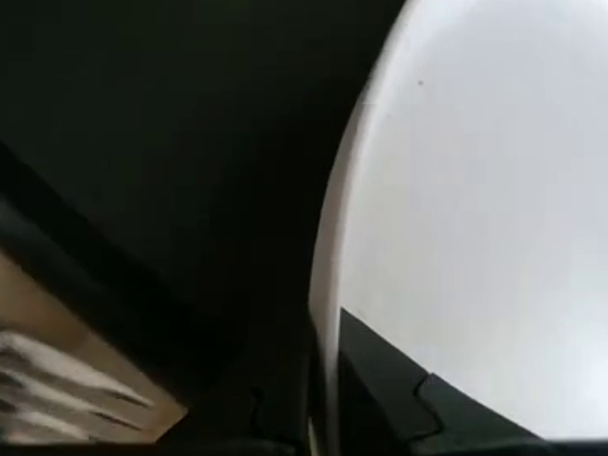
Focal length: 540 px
> depth of the spot at pixel (364, 424)
I need it in inches. Digits only.
2.9
> What's farther from the viewpoint: the spot at pixel (454, 129) or the spot at pixel (220, 238)?
spot at pixel (220, 238)
> Is the spot at pixel (290, 428) further away from the camera than the spot at pixel (583, 93)?
No.
